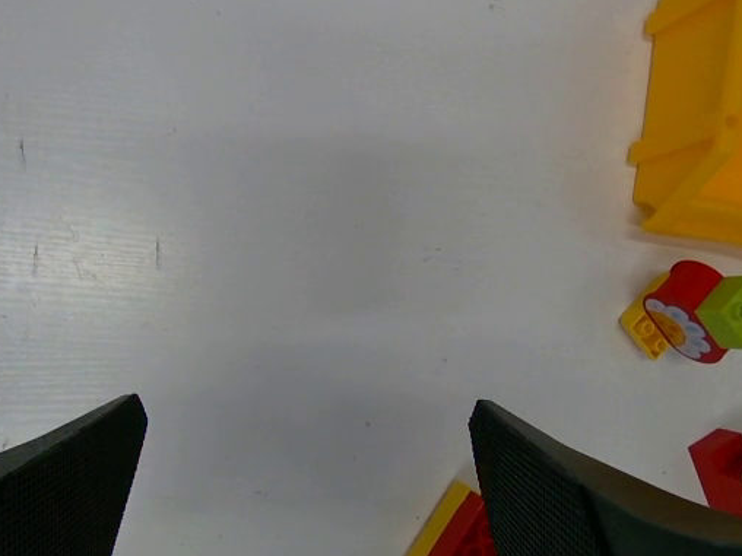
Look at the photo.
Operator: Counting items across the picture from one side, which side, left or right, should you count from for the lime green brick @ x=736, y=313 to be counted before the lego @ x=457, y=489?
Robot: Right.
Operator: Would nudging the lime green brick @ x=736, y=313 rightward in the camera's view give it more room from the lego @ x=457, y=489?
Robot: Yes.
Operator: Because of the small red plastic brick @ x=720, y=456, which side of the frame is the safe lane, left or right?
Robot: Left.
